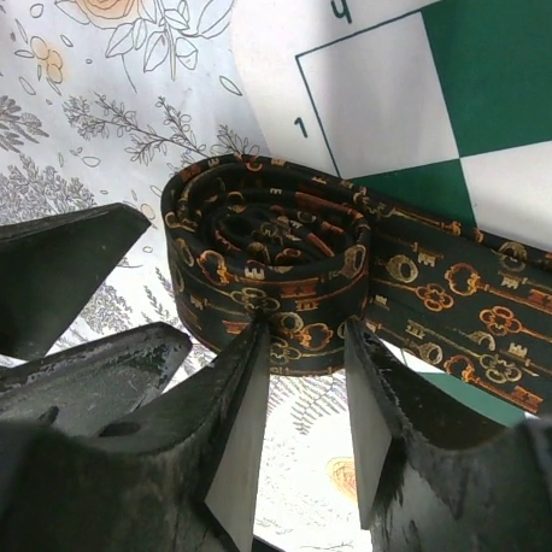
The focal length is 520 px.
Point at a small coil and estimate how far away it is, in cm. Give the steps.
Pixel: (270, 245)
Opposite edges: (168, 261), (368, 270)
Size in the image = sqrt((368 - 168)**2 + (270 - 261)**2) = 200 px
True size ~ 5.6 cm
Distance from the camera = focal length * true size / size in the image = 520 * 5.6 / 200 = 14.6 cm
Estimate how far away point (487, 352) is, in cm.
15.8
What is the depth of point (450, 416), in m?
0.079
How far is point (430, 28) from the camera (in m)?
0.122
